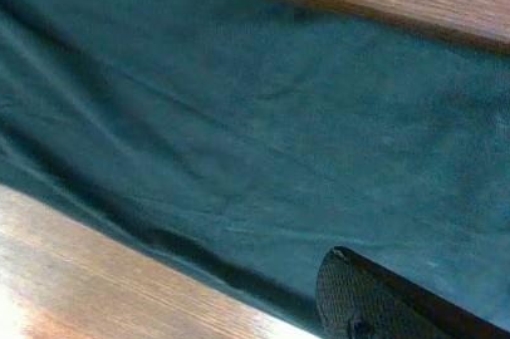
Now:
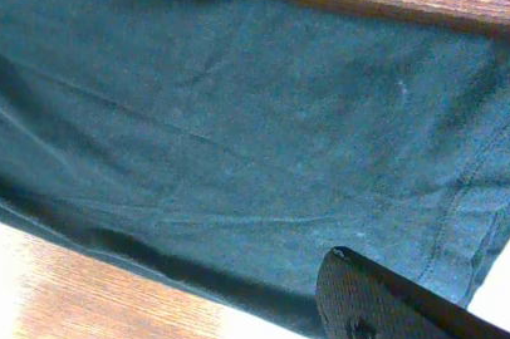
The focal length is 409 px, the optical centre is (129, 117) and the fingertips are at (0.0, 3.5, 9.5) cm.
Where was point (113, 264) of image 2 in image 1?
[171, 266]
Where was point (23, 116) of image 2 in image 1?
[101, 113]
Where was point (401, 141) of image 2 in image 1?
[490, 175]
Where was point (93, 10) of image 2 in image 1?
[187, 17]
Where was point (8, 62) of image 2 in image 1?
[93, 59]
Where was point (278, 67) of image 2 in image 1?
[369, 89]
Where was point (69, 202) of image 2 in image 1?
[135, 201]
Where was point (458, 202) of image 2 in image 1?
out of view
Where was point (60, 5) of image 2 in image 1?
[155, 9]
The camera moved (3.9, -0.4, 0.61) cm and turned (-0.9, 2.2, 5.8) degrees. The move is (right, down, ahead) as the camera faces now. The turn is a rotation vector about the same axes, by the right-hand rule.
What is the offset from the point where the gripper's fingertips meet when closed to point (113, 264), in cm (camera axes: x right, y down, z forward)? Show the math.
Match in image 1: (171, 266)
Lens distortion: small
Corrected for the turn = (171, 266) rotated by (0.9, -2.2, -5.8) degrees = (169, 254)
Disparity in x = 169 − 113 = 56 px
Pixels from centre = 169 − 129 = 40 px
Depth = (focal length × move right − pixels from centre × move ahead) ÷ disparity = (409 × 3.9 − 40 × 0.61) ÷ 56 = (1595.1 − 24.4) ÷ 56 = 1570.7 ÷ 56 = 28.0 cm
Right of the camera = (x − centre x) × depth ÷ focal length = (113 − 129) × 28.0 ÷ 409 = -1.1 cm
Down from the camera = (y − centre y) × depth ÷ focal length = (264 − 117) × 28.0 ÷ 409 = 10.1 cm
Offset = (right, down, depth) − fingertips = (-1.1, 10.1, 28.0) − (0.0, 3.5, 9.5) = (-1.1, 6.6, 18.5) cm
Is that point where the fingertips would close? no
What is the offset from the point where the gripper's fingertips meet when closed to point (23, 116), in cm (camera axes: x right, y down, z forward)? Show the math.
Match in image 1: (101, 113)
Lens distortion: small
Corrected for the turn = (101, 113) rotated by (0.9, -2.2, -5.8) degrees = (85, 110)
Disparity in x = 85 − 23 = 62 px
Pixels from centre = 85 − 129 = -44 px
Depth = (focal length × move right − pixels from centre × move ahead) ÷ disparity = (409 × 3.9 − (-44) × 0.61) ÷ 62 = (1595.1 − (-26.84)) ÷ 62 = 1621.94 ÷ 62 = 26.2 cm
Right of the camera = (x − centre x) × depth ÷ focal length = (23 − 129) × 26.2 ÷ 409 = -6.8 cm
Down from the camera = (y − centre y) × depth ÷ focal length = (116 − 117) × 26.2 ÷ 409 = -0.1 cm
Offset = (right, down, depth) − fingertips = (-6.8, -0.1, 26.2) − (0.0, 3.5, 9.5) = (-6.8, -3.6, 16.7) cm
Is that point where the fingertips would close? no
